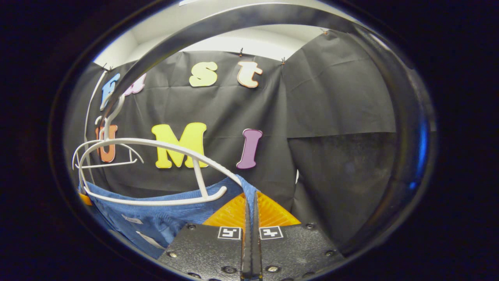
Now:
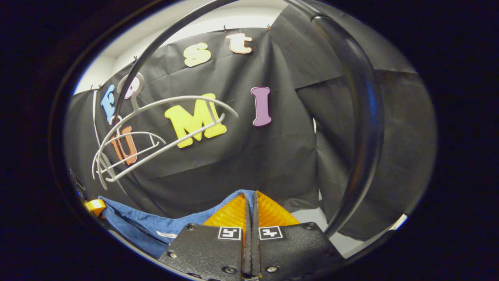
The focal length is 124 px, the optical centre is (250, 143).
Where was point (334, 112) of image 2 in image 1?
[320, 168]
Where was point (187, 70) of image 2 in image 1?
[189, 89]
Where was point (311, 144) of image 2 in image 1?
[289, 194]
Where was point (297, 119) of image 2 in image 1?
[281, 167]
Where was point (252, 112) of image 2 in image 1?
[238, 154]
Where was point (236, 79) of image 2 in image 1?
[233, 115]
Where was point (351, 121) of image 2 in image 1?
[335, 179]
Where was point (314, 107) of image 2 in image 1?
[301, 160]
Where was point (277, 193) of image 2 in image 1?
hidden
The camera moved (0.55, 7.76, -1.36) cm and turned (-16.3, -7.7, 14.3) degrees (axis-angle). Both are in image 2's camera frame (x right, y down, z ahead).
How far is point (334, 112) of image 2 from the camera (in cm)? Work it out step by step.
Same point in image 1: (320, 168)
Lens distortion: too large to triangulate
Depth ≈ 57.5 cm
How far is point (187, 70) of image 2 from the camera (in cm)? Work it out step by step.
Same point in image 1: (189, 89)
Lens distortion: too large to triangulate
Depth ≈ 60.0 cm
